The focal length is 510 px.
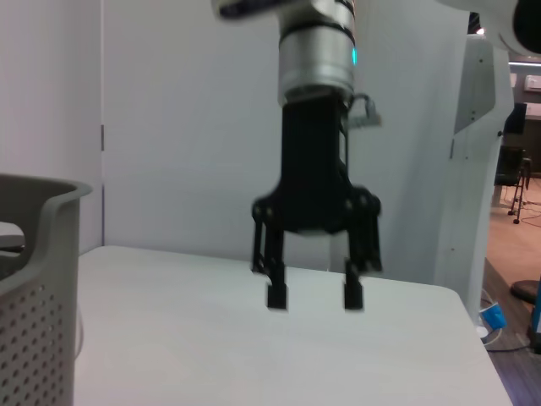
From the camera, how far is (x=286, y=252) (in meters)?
0.861

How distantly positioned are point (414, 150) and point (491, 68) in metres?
0.996

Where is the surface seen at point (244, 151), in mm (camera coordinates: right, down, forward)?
(-33, -89, 840)

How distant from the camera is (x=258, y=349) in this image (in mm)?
544

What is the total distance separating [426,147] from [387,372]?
18.11 inches

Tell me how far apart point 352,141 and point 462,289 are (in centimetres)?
109.9

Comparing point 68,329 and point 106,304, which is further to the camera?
point 106,304

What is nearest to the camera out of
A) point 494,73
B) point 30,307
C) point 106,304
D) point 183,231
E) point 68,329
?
point 30,307

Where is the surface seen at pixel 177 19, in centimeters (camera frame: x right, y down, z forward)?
(-13.8, -29.5, 81.5)

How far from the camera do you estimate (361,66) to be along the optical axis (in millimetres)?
807

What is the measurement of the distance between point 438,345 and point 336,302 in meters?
0.148

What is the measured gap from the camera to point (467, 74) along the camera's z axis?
168.6 cm

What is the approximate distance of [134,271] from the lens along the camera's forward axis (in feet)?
2.475

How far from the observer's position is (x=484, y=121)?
163.5 centimetres

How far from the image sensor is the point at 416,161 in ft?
2.785

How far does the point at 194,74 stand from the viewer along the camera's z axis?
82.7 centimetres

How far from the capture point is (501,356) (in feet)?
7.177

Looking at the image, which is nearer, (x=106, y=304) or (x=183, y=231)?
(x=106, y=304)

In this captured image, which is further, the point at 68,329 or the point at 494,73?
the point at 494,73

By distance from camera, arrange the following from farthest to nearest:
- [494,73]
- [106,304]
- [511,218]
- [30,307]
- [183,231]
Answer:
[511,218]
[494,73]
[183,231]
[106,304]
[30,307]

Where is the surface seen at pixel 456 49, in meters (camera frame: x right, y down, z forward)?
(0.325, -0.267, 0.886)

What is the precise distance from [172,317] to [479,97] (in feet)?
4.610

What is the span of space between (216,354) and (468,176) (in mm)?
1360
